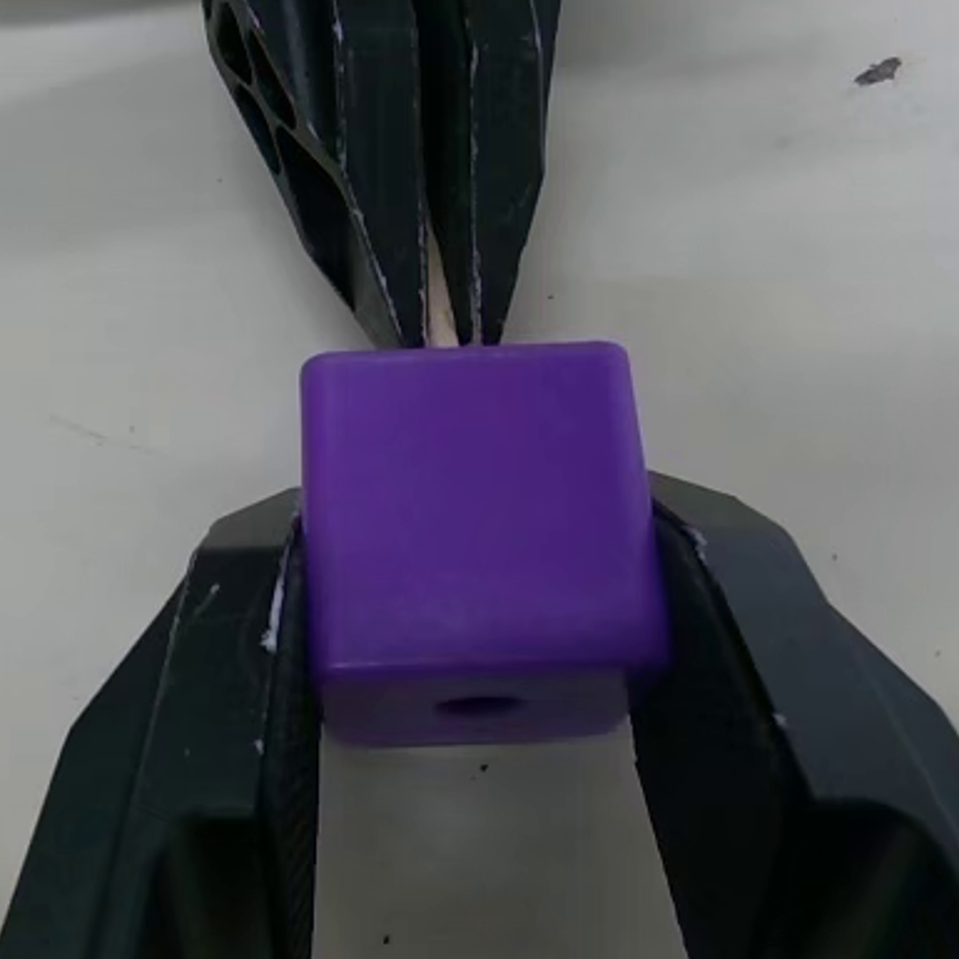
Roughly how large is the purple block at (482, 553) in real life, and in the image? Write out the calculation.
Physical size ≈ 3.4 cm
Opposite edges: (472, 349), (493, 740)
Size in pixels = √((493 − 472)² + (740 − 349)²) = 392 px
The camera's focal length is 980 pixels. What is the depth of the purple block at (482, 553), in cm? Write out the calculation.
Distance = focal length × physical size / size in pixels = 980 × 3.4 / 392 = 8.5 cm
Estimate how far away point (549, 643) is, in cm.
7.2
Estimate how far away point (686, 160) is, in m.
0.12
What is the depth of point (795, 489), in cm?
10.3
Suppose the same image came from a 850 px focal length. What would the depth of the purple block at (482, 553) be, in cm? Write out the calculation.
Distance = focal length × physical size / size in pixels = 850 × 3.4 / 392 = 7.4 cm
